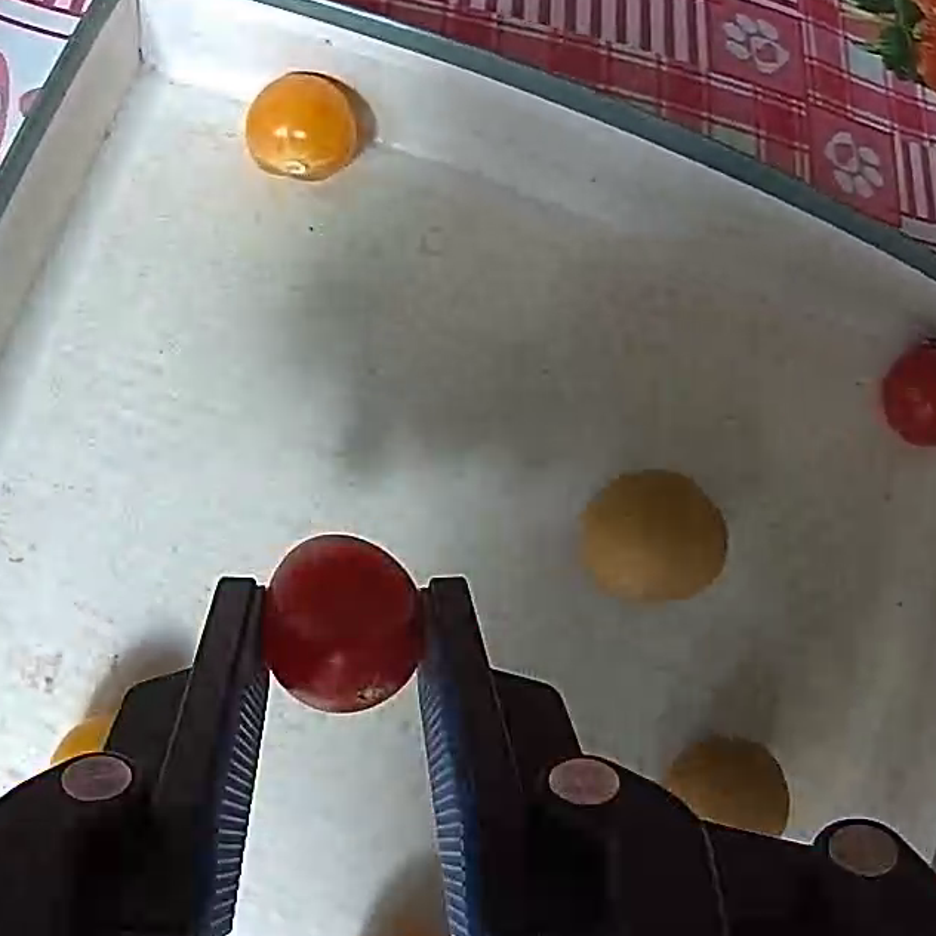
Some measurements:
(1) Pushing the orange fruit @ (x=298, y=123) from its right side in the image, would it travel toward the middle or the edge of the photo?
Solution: The edge.
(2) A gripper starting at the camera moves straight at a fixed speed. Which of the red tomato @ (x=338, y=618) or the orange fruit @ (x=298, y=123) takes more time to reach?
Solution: The orange fruit.
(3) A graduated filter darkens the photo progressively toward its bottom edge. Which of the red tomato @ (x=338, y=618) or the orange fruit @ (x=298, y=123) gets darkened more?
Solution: The red tomato.
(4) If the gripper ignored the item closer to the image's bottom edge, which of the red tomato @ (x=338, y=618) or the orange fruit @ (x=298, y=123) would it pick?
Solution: The orange fruit.
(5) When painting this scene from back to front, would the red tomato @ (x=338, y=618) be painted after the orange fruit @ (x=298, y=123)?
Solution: Yes.
